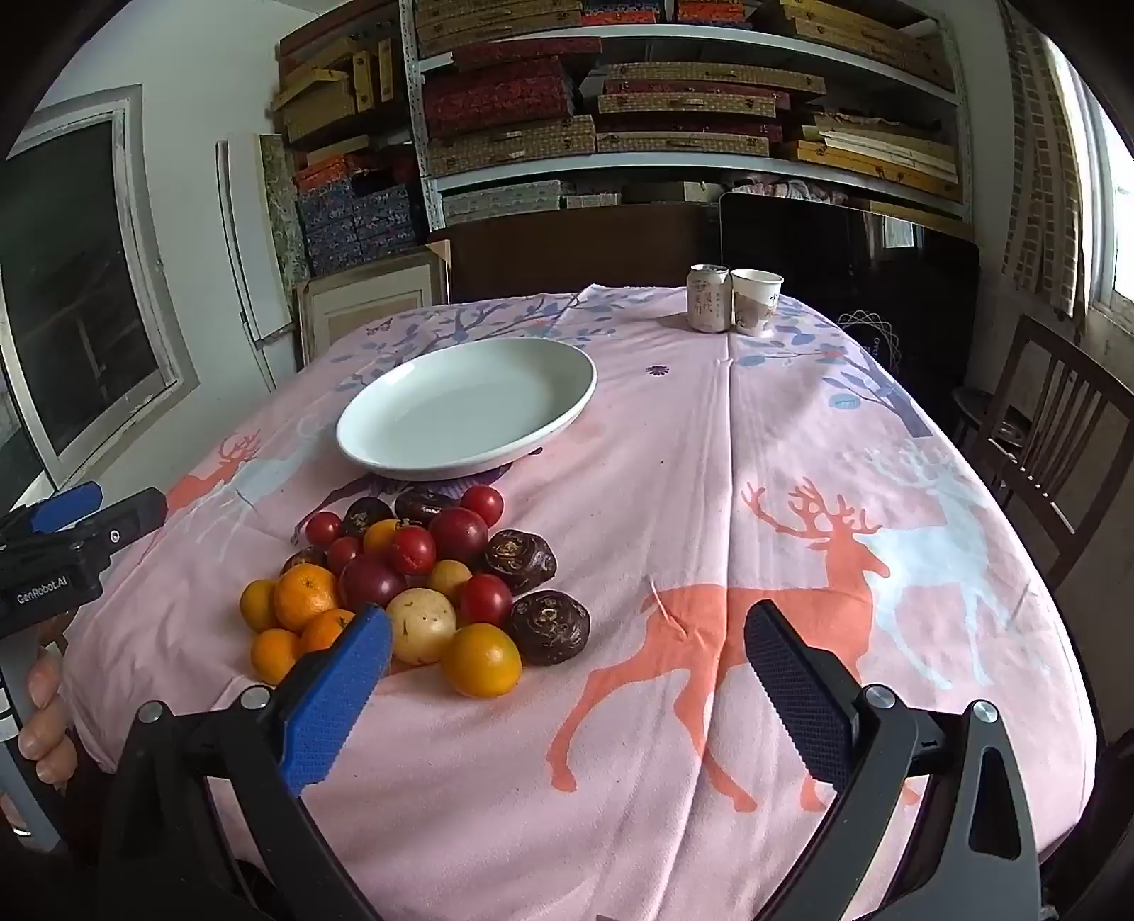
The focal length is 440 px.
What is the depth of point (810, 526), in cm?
26.4
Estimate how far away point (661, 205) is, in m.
1.100
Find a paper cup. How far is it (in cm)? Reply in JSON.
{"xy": [753, 289], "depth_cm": 49.6}
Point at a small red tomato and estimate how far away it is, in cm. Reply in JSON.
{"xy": [482, 500], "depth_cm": 28.8}
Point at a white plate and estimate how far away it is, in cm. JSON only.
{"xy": [470, 407], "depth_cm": 43.3}
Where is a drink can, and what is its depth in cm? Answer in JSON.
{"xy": [706, 285], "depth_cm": 52.4}
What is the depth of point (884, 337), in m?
1.073
